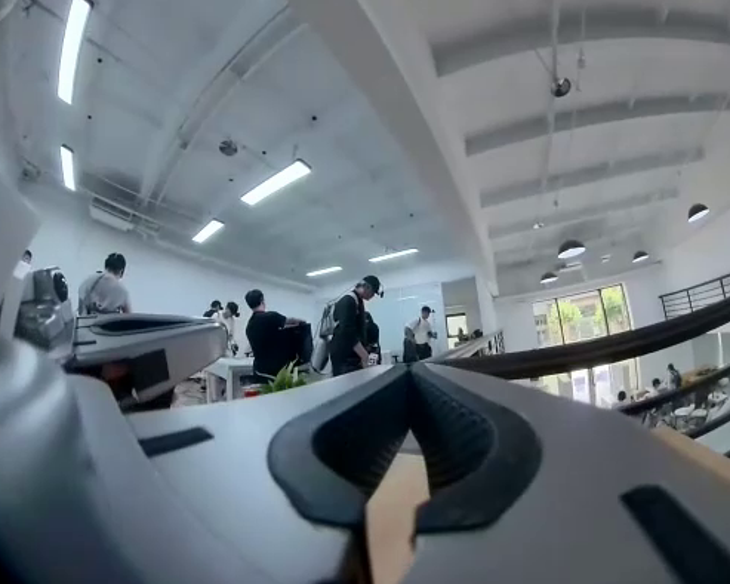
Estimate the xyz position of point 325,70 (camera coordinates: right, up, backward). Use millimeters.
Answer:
(-559, 2364, -1786)

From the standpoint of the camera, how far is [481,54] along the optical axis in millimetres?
1289

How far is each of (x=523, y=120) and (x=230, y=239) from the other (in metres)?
6.808

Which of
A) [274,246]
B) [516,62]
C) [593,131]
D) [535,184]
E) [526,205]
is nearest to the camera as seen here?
[516,62]

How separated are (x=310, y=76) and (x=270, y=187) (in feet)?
4.593

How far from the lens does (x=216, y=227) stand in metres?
3.643

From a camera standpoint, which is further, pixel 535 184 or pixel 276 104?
pixel 535 184

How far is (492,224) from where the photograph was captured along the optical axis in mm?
4818

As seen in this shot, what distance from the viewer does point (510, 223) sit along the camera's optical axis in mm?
4672

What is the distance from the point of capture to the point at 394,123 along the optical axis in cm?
97.1

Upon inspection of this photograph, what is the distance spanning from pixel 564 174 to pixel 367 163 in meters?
3.907

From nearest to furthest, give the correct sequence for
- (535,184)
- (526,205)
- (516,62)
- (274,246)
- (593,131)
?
1. (516,62)
2. (593,131)
3. (535,184)
4. (526,205)
5. (274,246)

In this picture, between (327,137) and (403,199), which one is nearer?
(327,137)

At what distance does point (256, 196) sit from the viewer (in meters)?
2.758

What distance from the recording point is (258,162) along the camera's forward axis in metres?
3.276

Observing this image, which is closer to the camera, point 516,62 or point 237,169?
point 516,62

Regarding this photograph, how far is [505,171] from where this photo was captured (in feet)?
10.469

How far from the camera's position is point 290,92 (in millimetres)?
2062

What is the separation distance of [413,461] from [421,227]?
216.10 inches

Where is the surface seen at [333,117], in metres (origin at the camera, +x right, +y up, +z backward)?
(-0.497, 2.243, -2.454)

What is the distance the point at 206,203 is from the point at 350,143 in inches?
142.30

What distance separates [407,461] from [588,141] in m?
4.814

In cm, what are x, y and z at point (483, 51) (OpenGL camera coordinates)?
(108.7, 239.7, -127.0)
